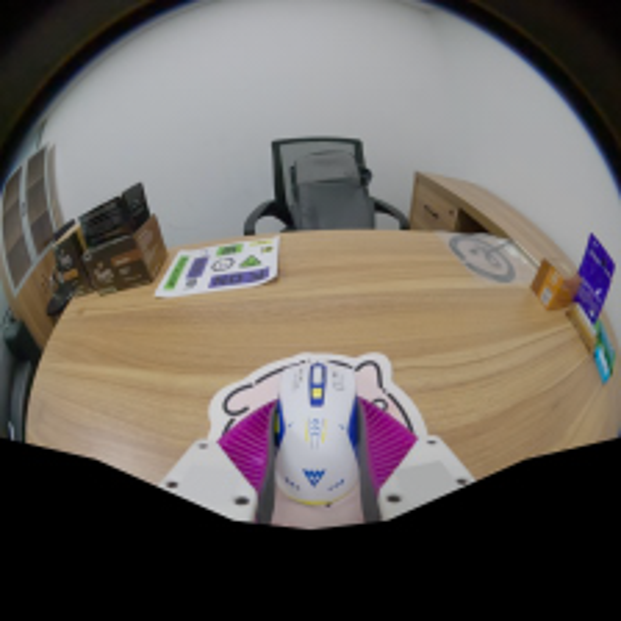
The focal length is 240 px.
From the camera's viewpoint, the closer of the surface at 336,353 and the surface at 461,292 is the surface at 336,353.
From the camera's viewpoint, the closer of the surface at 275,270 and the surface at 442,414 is the surface at 442,414.
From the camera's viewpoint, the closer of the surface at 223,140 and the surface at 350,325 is the surface at 350,325.
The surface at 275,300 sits 30.9 cm from the camera.
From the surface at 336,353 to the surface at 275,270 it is 16.4 cm.
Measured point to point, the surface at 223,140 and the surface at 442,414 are 159.4 cm apart.
